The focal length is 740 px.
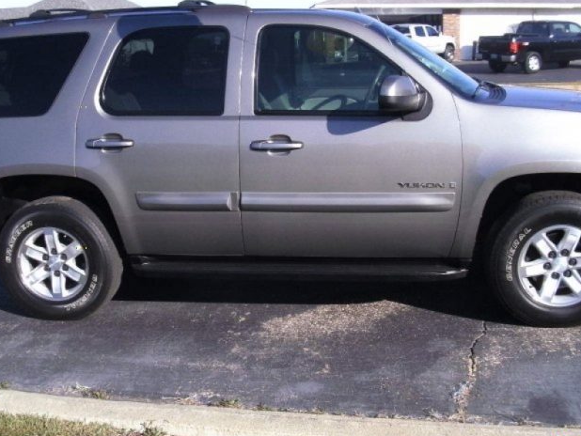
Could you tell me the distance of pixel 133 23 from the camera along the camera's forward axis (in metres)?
4.61

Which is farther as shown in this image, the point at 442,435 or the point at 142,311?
the point at 142,311

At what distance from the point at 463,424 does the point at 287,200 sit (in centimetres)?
163

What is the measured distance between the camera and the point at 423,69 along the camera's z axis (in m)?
4.37

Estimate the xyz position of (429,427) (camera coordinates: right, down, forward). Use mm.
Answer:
(614, 928, 3311)

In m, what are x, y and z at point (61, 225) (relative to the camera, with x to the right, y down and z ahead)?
(-1.45, 0.05, 4.61)

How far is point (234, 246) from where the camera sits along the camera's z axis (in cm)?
452

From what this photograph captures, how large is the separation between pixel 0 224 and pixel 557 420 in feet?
11.7

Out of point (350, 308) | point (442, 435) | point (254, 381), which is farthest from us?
point (350, 308)

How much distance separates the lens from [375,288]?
520 cm

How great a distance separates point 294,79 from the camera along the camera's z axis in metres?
4.46

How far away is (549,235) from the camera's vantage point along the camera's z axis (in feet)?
14.3

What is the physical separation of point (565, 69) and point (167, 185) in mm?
28540

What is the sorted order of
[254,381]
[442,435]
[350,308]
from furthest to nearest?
[350,308] > [254,381] > [442,435]

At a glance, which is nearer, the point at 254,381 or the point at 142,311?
the point at 254,381

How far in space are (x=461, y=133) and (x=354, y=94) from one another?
668 millimetres

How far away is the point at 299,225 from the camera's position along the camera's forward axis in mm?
4390

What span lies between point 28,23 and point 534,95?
3.32 metres

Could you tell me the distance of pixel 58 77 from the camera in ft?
15.1

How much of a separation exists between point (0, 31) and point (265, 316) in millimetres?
2569

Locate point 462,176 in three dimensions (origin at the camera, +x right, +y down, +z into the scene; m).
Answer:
(0.98, -0.24, 4.23)

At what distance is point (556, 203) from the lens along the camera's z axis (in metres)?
4.24

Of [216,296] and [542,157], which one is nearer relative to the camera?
[542,157]
